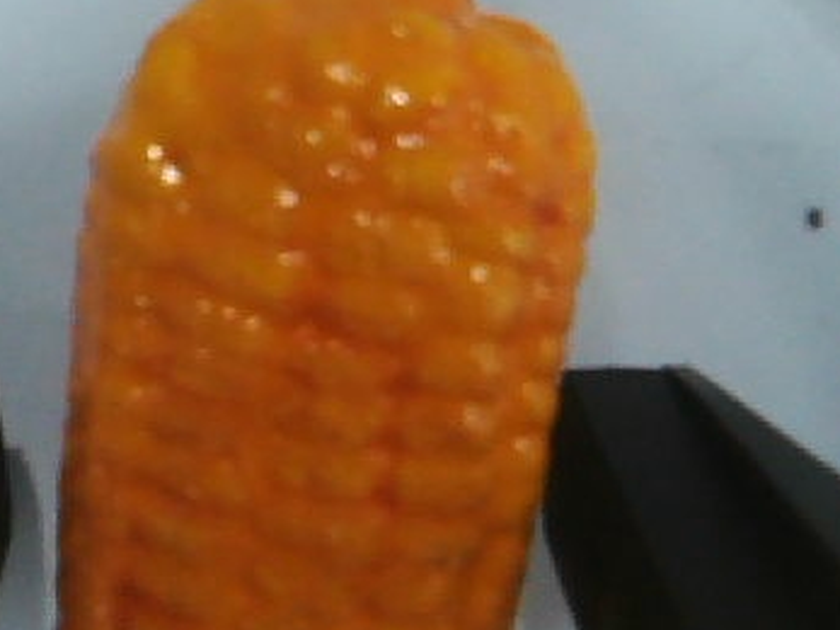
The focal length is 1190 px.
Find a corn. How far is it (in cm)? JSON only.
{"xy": [342, 195], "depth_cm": 9.5}
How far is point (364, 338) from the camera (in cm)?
9.5
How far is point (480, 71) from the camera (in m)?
0.098
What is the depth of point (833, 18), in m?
0.131
